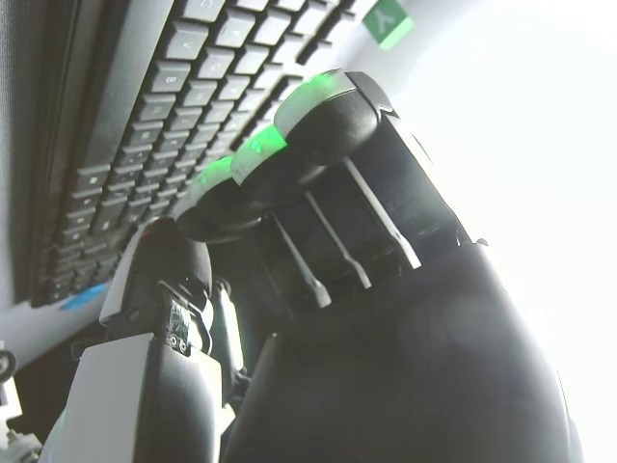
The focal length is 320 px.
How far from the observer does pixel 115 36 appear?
0.352ft

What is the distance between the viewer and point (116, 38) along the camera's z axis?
10.8cm
